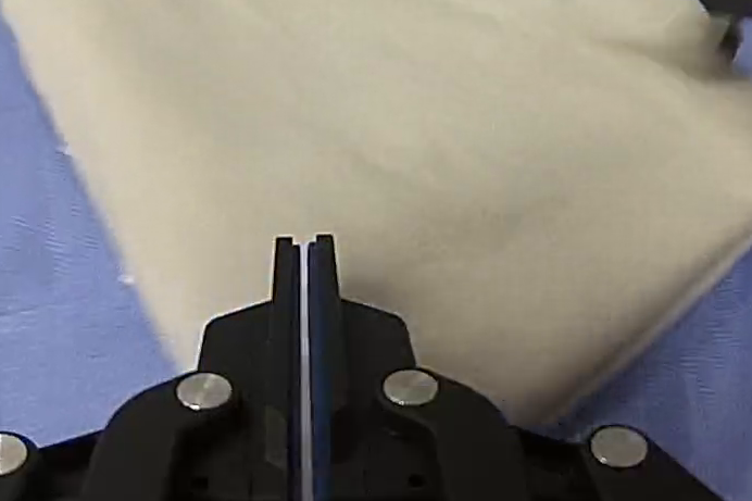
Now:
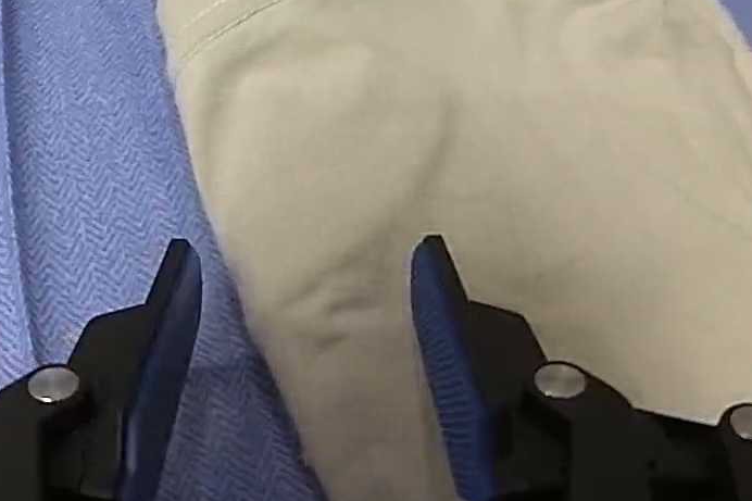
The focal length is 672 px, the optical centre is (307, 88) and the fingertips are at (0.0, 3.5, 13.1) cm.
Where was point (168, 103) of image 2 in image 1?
[7, 24]
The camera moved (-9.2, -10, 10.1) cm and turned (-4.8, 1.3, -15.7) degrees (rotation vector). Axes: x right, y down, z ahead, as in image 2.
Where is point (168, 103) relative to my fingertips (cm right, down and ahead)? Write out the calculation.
In image 1: (7, 24)
Lens distortion: too large to triangulate
Depth ≈ 17.4 cm
Right of the camera = (x − centre x) × depth ÷ focal length = (168 − 307) × 17.4 ÷ 672 = -3.6 cm
Down from the camera = (y − centre y) × depth ÷ focal length = (103 − 88) × 17.4 ÷ 672 = 0.4 cm
Offset = (right, down, depth) − fingertips = (-3.6, 0.4, 17.4) − (0.0, 3.5, 13.1) = (-3.6, -3.1, 4.3) cm
If I closed now, would that point be between the fingertips? no
